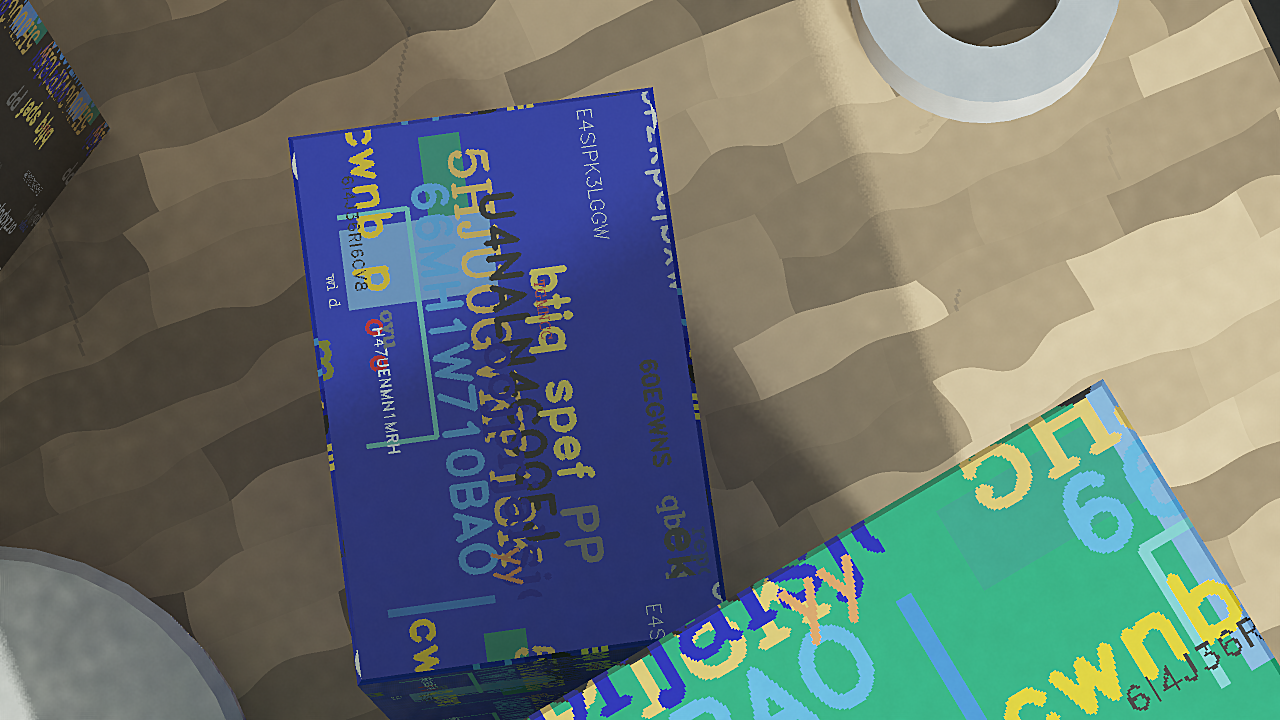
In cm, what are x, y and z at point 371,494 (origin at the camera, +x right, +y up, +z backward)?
(-4.3, -2.2, -63.4)

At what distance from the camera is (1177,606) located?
1.674 ft

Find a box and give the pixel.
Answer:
[505, 400]

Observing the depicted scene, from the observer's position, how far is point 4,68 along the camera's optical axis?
2.414ft

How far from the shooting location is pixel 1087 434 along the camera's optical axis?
51.4 centimetres

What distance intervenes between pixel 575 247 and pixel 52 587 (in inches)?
7.91

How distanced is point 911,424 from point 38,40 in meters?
0.199

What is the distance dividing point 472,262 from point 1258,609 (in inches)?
9.35

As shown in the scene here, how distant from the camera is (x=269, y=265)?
0.822m

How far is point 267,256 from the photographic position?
32.36 inches

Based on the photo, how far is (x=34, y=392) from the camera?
81.8 cm

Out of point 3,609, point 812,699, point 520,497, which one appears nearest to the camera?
point 812,699

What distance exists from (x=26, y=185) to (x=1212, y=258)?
9.68 inches

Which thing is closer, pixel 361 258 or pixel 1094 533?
pixel 1094 533

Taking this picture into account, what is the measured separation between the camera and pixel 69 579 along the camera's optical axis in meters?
0.797

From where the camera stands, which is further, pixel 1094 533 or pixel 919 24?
pixel 919 24

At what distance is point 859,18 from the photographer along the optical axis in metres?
0.816

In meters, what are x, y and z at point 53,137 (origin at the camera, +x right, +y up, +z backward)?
(-0.119, 0.045, -0.793)
